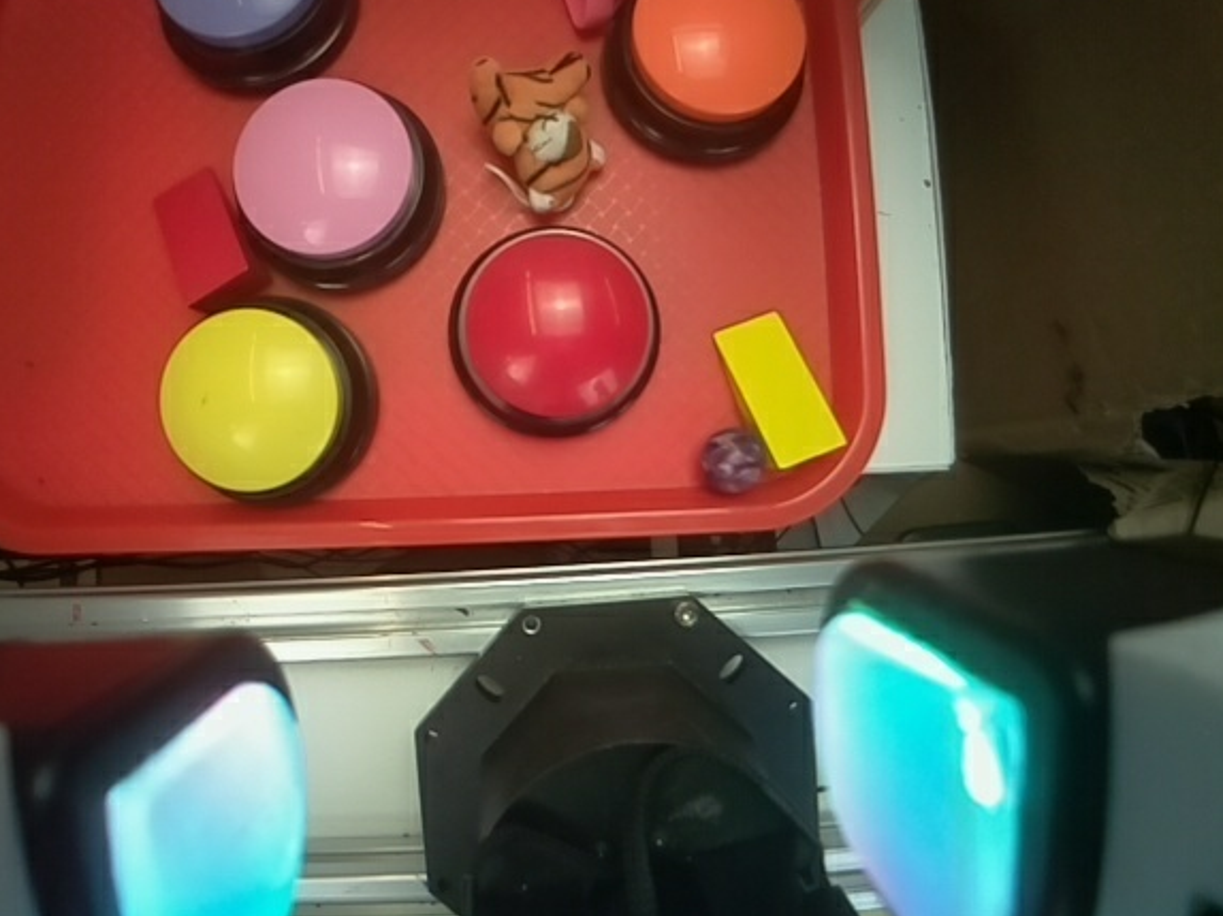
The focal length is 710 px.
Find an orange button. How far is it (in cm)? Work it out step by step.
Pixel: (716, 39)
Endpoints: (630, 37), (805, 37)
Apparent size = 805 - 630 = 175 px
Physical size ~ 7.1 cm
Distance = focal length * physical size / apparent size = 710 * 7.1 / 175 = 28.8 cm
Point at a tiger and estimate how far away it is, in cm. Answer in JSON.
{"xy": [536, 122], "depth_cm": 27.5}
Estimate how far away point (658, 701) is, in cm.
23.4
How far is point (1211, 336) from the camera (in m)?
0.244
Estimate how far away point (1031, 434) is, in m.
0.340
